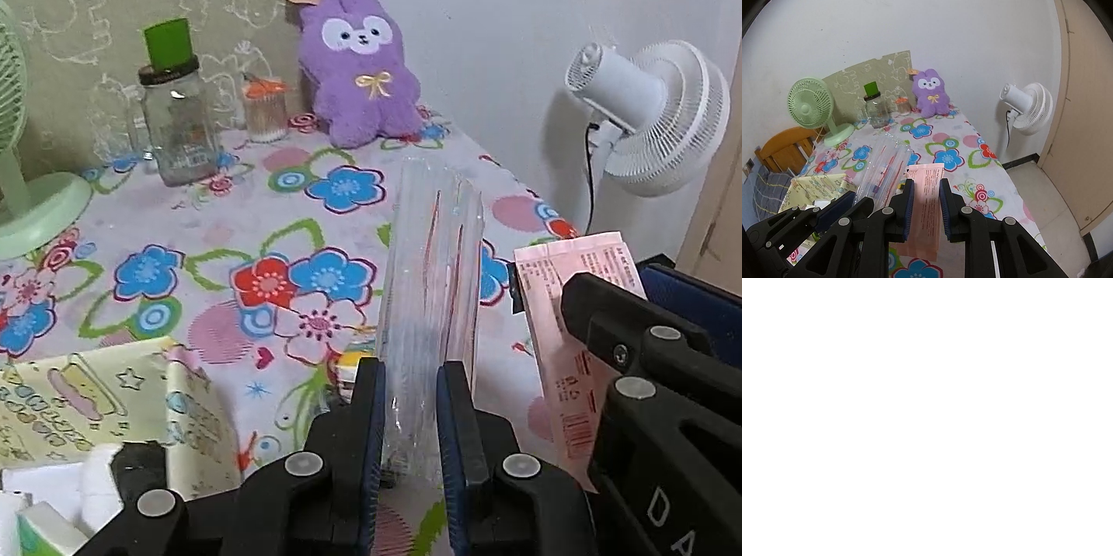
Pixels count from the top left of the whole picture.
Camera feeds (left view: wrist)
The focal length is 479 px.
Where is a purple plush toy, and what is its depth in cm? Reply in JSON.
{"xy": [363, 67], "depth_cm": 54.4}
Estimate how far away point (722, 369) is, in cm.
7.1
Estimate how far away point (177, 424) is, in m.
0.172
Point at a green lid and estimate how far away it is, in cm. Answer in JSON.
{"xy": [169, 46], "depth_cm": 42.9}
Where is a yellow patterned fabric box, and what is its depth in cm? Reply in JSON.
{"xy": [35, 444], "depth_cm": 20.6}
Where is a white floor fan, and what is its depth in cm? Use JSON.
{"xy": [650, 118], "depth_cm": 68.4}
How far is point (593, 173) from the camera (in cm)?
76.7
